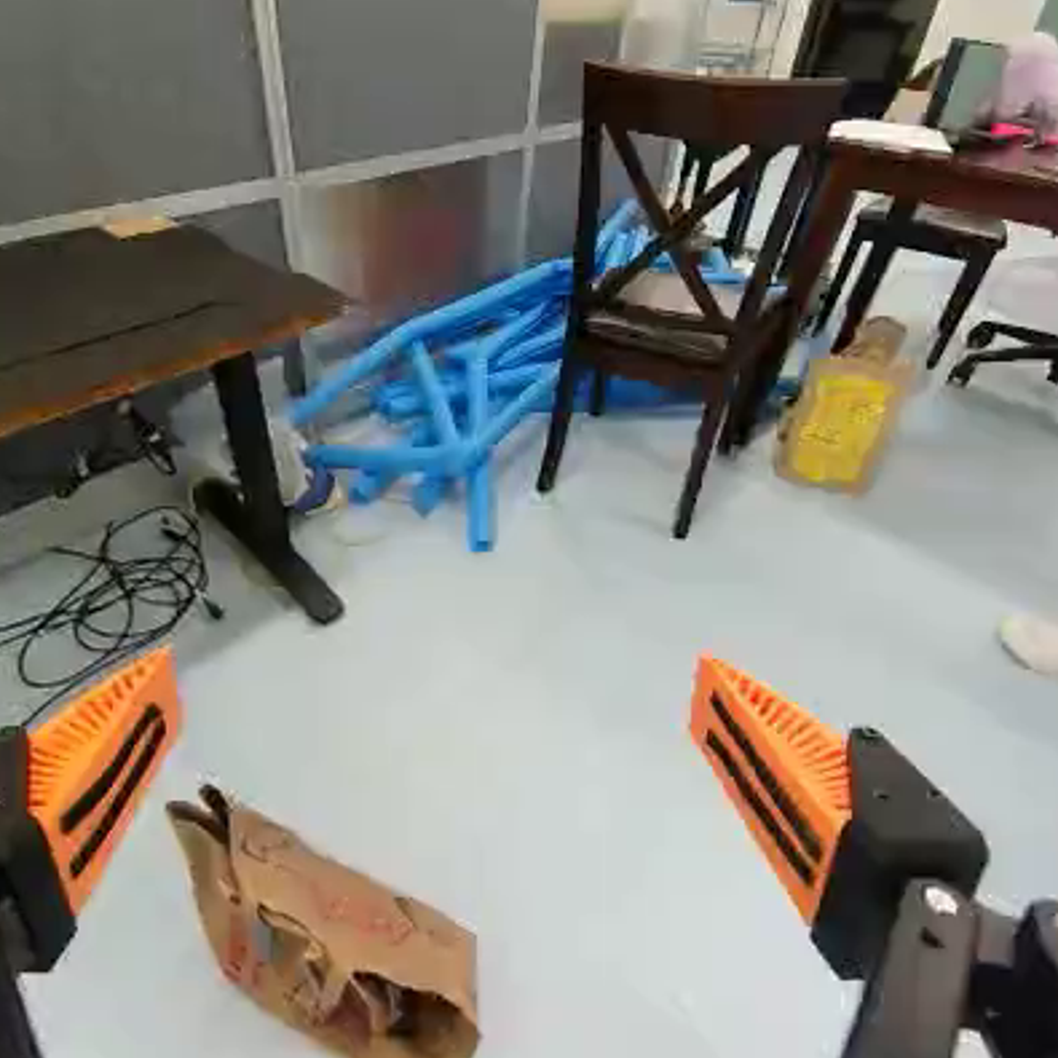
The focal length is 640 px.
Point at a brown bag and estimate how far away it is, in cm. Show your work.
Location: (328, 930)
Edge pixels: (182, 852), (478, 1040)
Size in pixels = sqrt((478 - 182)^2 + (1040 - 852)^2) = 351 px
True size ≈ 35.4 cm
Distance = focal length * true size / size in pixels = 640 * 35.4 / 351 = 64.5 cm
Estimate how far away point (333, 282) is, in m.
1.666
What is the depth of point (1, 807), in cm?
11.9
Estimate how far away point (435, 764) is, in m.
1.089
